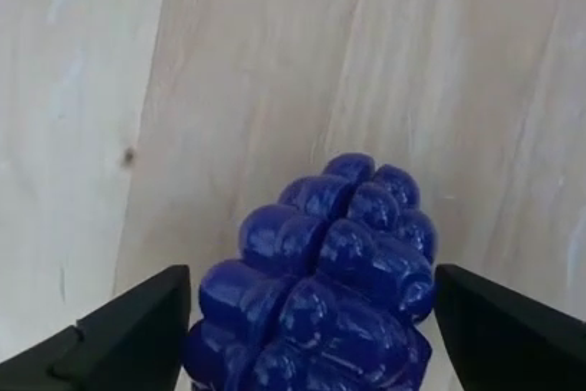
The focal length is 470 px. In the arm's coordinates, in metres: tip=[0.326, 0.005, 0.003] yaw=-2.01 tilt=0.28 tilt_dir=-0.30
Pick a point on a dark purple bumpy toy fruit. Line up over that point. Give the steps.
Dark purple bumpy toy fruit: pixel (313, 318)
Going straight down, the gripper lands at: (316, 290)
Gap right in the image ≈ -0.002 m
Gap up in the image ≈ 0.002 m
Image right, in the arm's axes = (cos(yaw), sin(yaw)) = (cos(-2.01), sin(-2.01)) = (-0.425, -0.905)
Image up, in the arm's axes = (-sin(yaw), cos(yaw)) = (0.905, -0.425)
Move = gap right × image right + gap up × image up = -0.002 × (-0.425, -0.905) + 0.002 × (0.905, -0.425) = (0.003, 0.001) m
Target = tip + move = (0.326, 0.005) + (0.003, 0.001) = (0.329, 0.006) m
Distance to move = √(0.003² + 0.001²) = 0.003 m
Already lined up (within 0.02 m)? 0.003 < 0.02, so yes
